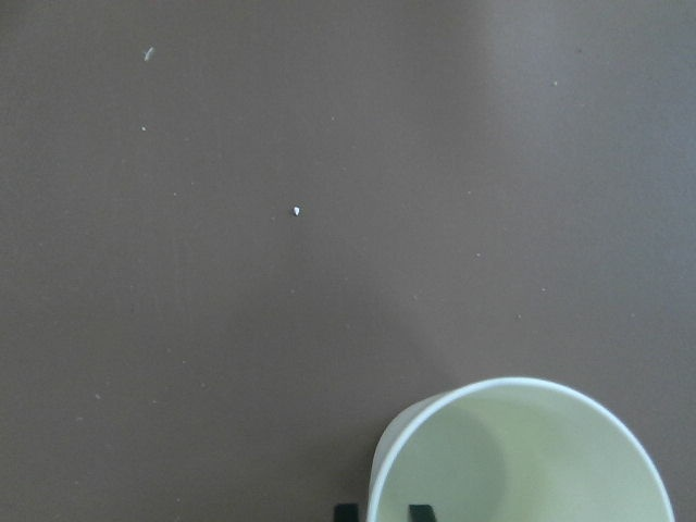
The depth of the spot at column 558, row 166 is 9.3 inches.
The depth of the spot at column 472, row 20 is 9.8 inches.
The depth of the spot at column 119, row 77 is 9.0 inches.
The depth of the spot at column 472, row 96 is 9.5 inches.
The depth of the spot at column 83, row 235 is 8.4 inches.
The depth of the spot at column 389, row 127 is 9.2 inches.
The z-distance from the camera to the spot at column 551, row 128 is 9.5 inches.
